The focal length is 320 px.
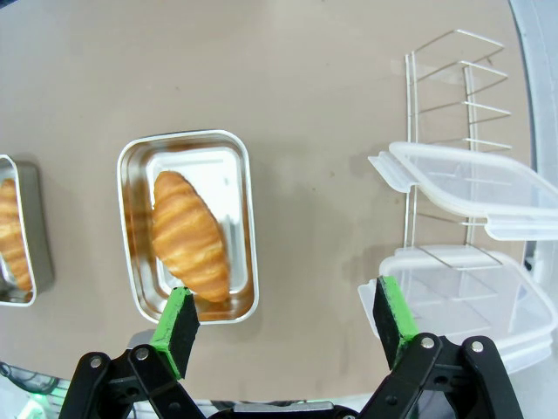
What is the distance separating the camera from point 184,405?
72 millimetres

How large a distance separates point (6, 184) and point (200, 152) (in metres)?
0.264

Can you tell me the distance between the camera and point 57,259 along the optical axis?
33.5 centimetres

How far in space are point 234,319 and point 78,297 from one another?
21.8cm

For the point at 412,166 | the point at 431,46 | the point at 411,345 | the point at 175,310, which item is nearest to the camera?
the point at 411,345

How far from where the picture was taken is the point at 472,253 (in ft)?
1.116

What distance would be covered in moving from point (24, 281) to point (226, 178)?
0.297m

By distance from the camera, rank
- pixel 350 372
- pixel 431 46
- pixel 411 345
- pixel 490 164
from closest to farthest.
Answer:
pixel 411 345 < pixel 490 164 < pixel 431 46 < pixel 350 372

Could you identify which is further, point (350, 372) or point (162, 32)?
point (350, 372)

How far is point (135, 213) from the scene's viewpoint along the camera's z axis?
11.85 inches

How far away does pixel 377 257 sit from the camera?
0.354m

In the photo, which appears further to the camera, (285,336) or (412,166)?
(285,336)

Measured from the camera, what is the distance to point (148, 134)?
32.2 cm

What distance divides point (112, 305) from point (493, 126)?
0.540 metres

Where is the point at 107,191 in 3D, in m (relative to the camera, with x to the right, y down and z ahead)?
(-0.197, -0.028, 0.327)

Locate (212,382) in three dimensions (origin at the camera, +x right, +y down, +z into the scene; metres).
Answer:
(-0.087, 0.217, 0.368)

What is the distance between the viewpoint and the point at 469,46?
12.71 inches

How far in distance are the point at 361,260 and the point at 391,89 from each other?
0.200 m

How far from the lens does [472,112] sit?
33.4cm

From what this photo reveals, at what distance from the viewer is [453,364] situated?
0.083m

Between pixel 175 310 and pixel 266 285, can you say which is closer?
pixel 175 310

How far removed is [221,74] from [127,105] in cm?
11.1

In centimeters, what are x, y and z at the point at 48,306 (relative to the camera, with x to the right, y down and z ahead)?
(-31.8, 12.5, 34.3)
